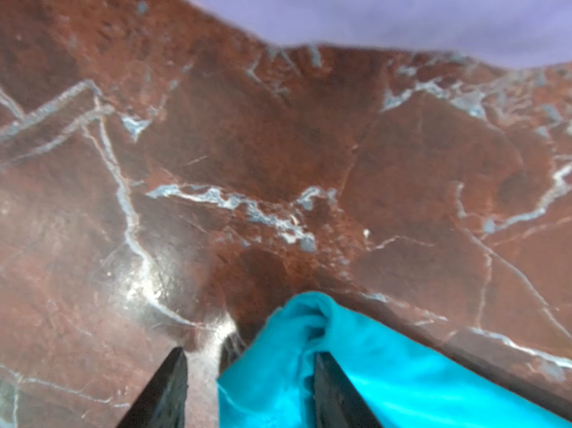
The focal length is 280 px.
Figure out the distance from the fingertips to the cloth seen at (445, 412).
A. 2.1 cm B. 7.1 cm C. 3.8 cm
B

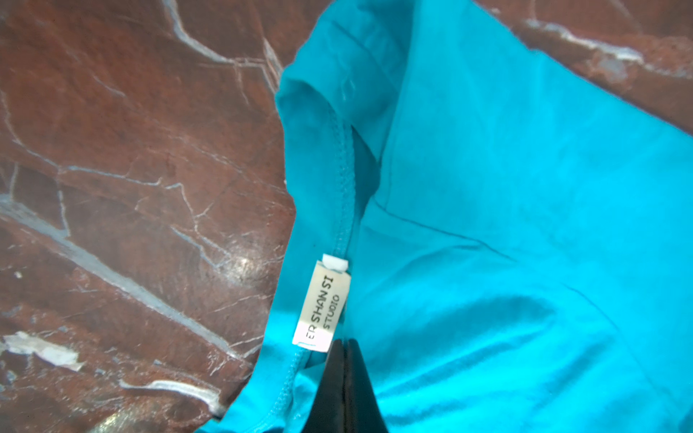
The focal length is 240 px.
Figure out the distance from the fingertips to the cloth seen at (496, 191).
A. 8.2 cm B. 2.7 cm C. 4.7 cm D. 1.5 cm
A

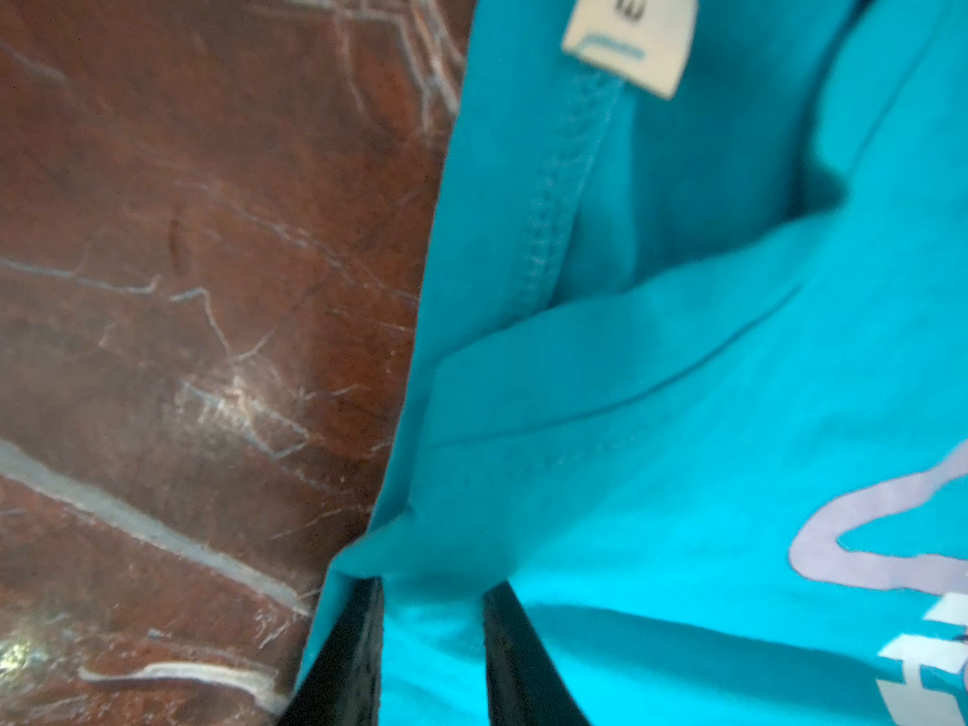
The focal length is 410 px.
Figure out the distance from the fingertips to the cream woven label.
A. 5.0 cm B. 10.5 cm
B

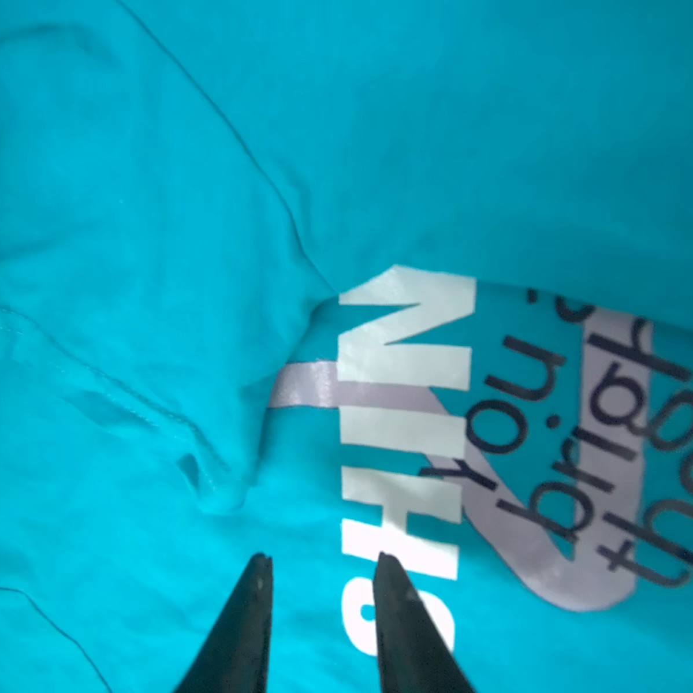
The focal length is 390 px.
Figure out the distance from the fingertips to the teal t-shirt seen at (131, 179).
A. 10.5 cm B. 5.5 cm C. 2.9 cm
A

